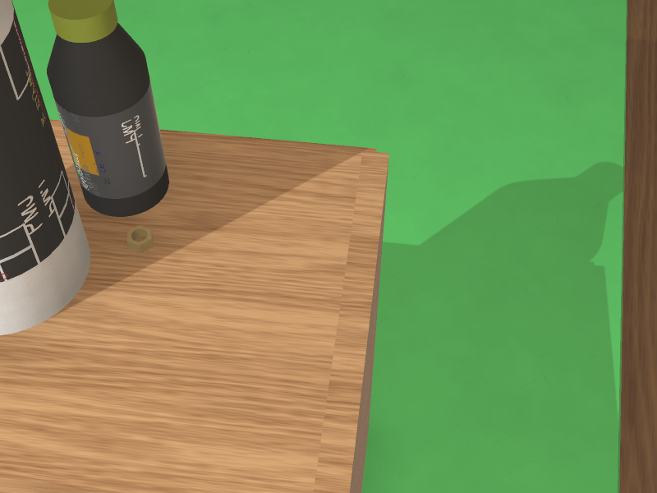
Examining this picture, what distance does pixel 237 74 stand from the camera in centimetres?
109.2

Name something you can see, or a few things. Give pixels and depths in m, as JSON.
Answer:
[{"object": "nut", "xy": [140, 233], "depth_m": 0.491}]

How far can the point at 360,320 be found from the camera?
1.501 feet

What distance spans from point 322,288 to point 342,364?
0.048 meters

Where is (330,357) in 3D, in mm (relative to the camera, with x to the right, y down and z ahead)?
(1, 54, 444)

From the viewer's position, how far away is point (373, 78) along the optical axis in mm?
1088

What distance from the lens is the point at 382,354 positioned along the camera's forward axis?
32.91 inches

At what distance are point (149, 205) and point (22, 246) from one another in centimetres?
10.0

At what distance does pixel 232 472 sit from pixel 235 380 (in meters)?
0.047

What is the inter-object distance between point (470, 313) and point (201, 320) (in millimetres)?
456

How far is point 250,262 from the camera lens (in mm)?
482

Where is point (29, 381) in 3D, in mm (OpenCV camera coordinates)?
(-145, 65, 435)

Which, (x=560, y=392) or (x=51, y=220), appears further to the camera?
(x=560, y=392)

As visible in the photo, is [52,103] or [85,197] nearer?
[85,197]

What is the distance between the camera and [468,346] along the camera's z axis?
84.2 centimetres

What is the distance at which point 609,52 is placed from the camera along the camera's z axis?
112.1 centimetres

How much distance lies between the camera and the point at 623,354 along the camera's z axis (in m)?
1.572

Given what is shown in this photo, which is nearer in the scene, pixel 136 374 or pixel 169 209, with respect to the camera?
pixel 136 374
